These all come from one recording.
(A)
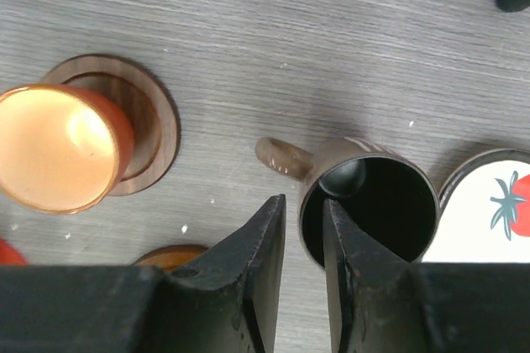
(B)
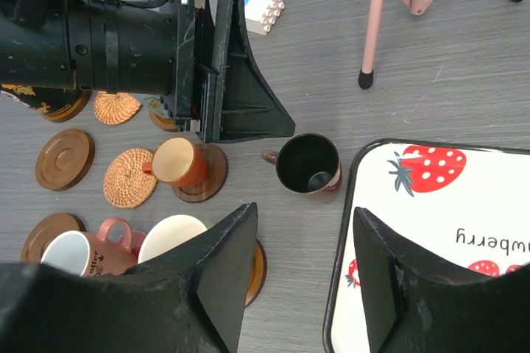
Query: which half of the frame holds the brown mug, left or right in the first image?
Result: Right
